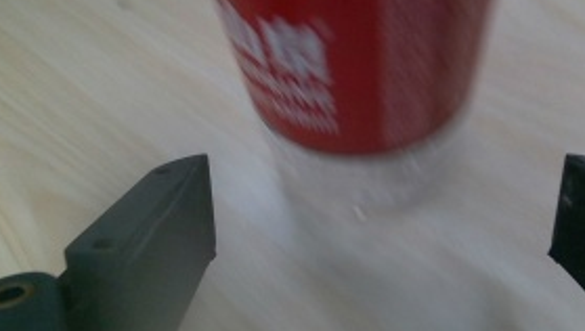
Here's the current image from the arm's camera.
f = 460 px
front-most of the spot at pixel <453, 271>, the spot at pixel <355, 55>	The spot at pixel <355, 55>
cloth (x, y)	No cloth in view
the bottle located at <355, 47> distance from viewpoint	8.7 cm
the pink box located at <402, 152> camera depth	Pink box not found
